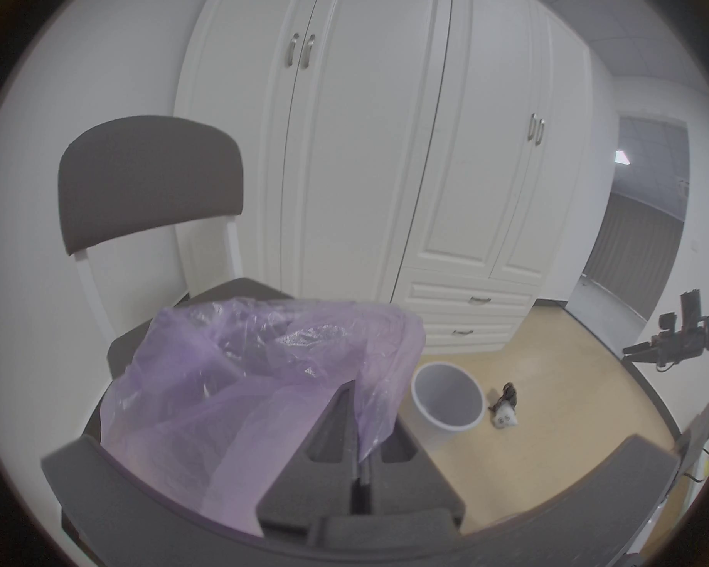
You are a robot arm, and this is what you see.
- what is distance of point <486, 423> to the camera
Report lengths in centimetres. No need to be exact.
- Approximately 60 cm.
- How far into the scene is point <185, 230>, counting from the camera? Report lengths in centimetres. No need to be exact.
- Roughly 54 cm.
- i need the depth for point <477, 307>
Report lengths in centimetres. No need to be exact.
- 79 cm, roughly.
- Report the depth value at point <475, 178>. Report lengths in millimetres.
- Approximately 528 mm.
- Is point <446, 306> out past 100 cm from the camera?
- No
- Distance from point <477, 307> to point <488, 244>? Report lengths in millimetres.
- 288 mm or so.
